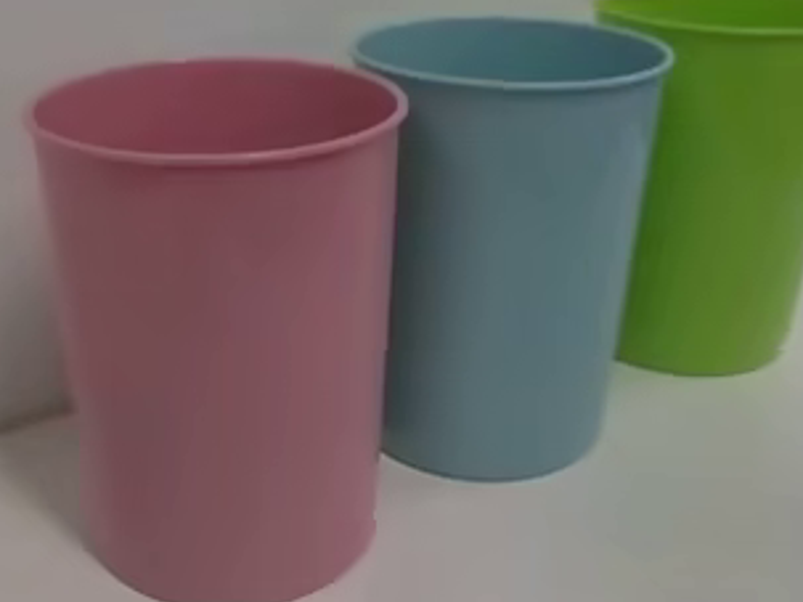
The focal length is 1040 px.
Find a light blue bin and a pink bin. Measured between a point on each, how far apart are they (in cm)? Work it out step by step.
Light blue bin: pixel (518, 181), depth: about 49.6 cm
Pink bin: pixel (223, 282), depth: about 40.9 cm
Difference across the image: about 14.5 cm
Depth difference = 49.6 - 40.9 = 8.7 cm
Distance = sqrt(difference across the image^2 + depth difference^2) = sqrt(14.5^2 + 8.7^2) = 16.9 cm
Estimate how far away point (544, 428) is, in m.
0.570
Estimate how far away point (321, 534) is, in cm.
49.0
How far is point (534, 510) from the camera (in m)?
0.559
